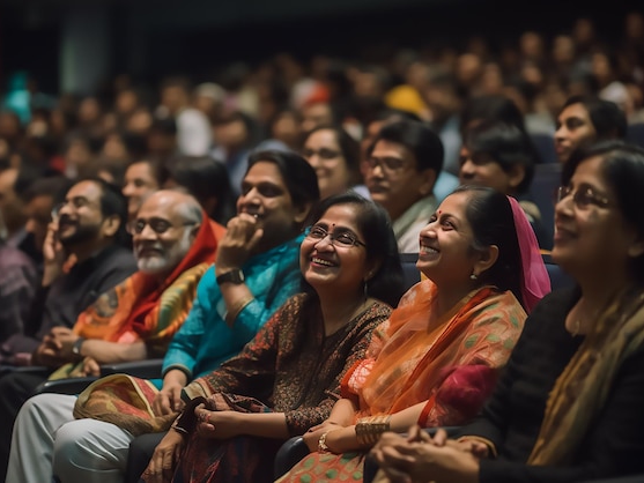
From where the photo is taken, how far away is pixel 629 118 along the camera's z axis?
5557mm

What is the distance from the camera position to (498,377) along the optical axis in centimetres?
231

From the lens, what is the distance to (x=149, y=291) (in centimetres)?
369

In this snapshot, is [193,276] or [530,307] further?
[193,276]

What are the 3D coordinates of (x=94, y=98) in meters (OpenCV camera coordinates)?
(-1.89, -1.18, 9.54)

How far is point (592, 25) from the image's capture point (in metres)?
8.96

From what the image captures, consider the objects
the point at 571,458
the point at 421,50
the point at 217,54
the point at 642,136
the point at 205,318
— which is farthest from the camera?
the point at 217,54

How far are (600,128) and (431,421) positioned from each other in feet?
6.43

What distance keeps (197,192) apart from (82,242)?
0.56 metres

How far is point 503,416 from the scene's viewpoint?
2.25m

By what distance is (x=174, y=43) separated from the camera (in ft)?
41.0

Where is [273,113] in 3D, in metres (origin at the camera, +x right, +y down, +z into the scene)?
(-0.32, -0.84, 7.54)

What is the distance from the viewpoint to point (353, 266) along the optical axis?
9.26 feet

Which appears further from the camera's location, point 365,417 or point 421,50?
point 421,50

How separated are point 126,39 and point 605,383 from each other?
10.5 metres

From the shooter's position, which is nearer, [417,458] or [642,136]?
[417,458]

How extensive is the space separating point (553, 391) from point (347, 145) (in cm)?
234

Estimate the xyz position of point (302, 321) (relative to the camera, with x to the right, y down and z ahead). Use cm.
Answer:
(-5, 20, 290)

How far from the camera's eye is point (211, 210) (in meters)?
4.40

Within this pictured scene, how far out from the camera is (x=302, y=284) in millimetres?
3035

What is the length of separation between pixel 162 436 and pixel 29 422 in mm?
440

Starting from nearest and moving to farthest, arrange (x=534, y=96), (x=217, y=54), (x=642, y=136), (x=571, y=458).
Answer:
1. (x=571, y=458)
2. (x=642, y=136)
3. (x=534, y=96)
4. (x=217, y=54)

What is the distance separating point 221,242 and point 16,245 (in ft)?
5.81
